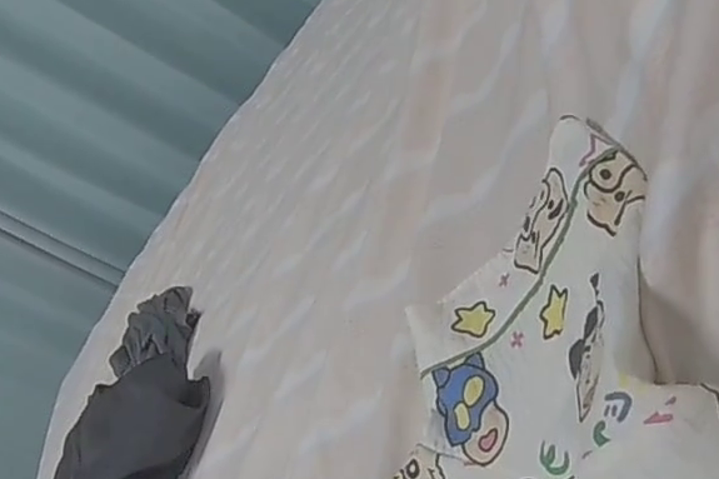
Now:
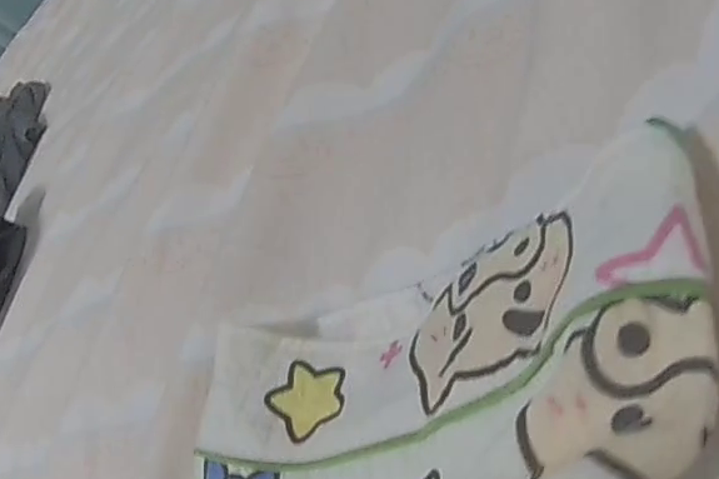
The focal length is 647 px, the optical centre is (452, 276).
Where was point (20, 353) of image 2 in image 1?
[234, 448]
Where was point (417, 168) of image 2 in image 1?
[510, 214]
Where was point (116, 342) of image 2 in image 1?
[332, 387]
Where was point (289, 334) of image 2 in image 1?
[447, 303]
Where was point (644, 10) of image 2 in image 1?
[593, 103]
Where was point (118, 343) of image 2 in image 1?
[334, 386]
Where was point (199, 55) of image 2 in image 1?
[340, 218]
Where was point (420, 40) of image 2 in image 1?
[495, 158]
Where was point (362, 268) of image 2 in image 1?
[493, 267]
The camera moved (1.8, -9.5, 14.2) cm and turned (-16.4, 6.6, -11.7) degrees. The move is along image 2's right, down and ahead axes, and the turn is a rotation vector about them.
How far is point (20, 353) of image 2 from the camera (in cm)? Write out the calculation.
Same point in image 1: (234, 448)
Lens distortion: too large to triangulate
Depth ≈ 34.9 cm
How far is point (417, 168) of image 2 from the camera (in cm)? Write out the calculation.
Same point in image 1: (510, 214)
Lens distortion: small
Without the rotation = (510, 214) rotated by (16.4, -6.6, 11.7) degrees = (469, 25)
Parallax in y = 25 − 168 = -143 px
Pixels from centre = 25 − 276 = -251 px
Depth = (focal length × move down − pixels from centre × move ahead) ÷ parallax = (647 × (-9.5) − (-251) × 14.2) ÷ (-143) = (-6146.5 − (-3564.2)) ÷ (-143) = -2582.3 ÷ (-143) = 18.1 cm
